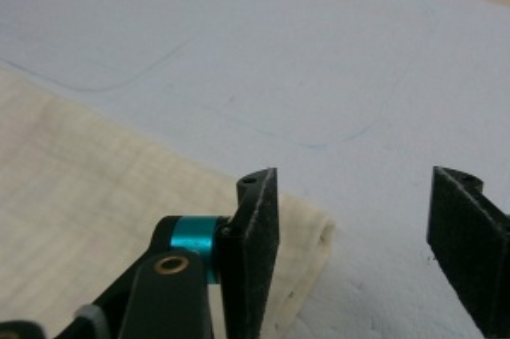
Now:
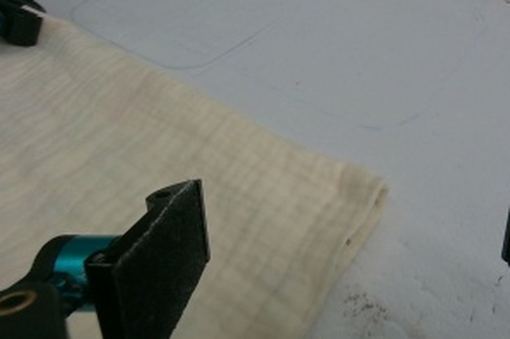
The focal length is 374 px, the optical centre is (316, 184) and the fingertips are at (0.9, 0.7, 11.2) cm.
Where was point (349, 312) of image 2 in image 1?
out of view
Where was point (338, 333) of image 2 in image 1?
out of view
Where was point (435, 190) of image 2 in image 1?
[389, 218]
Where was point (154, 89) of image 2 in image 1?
[56, 121]
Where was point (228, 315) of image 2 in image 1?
out of view
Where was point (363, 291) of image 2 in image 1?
out of view
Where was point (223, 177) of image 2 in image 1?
[138, 226]
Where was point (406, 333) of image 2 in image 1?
out of view
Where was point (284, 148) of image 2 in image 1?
[212, 183]
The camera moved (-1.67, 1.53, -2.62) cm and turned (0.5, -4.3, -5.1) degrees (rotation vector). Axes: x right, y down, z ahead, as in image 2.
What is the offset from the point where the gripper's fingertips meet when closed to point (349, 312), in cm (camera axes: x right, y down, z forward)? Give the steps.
Same point in image 1: out of view, so can't triangulate
Depth by eye: about 14.4 cm
Right of the camera = (x - centre x) * depth / focal length = (349 - 316) * 14.4 / 374 = 1.3 cm
Down from the camera = (y - centre y) * depth / focal length = (312 - 184) * 14.4 / 374 = 4.9 cm
Offset = (right, down, depth) - fingertips = (1.3, 4.9, 14.4) - (0.9, 0.7, 11.2) = (0.4, 4.2, 3.2) cm
Between the fingers? no
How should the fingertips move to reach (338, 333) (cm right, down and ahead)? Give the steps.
Same point in image 1: out of view, so can't triangulate
Depth by eye: about 13.9 cm
Right of the camera = (x - centre x) * depth / focal length = (338 - 316) * 13.9 / 374 = 0.8 cm
Down from the camera = (y - centre y) * depth / focal length = (333 - 184) * 13.9 / 374 = 5.5 cm
Offset = (right, down, depth) - fingertips = (0.8, 5.5, 13.9) - (0.9, 0.7, 11.2) = (-0.1, 4.8, 2.7) cm
Between the fingers? no
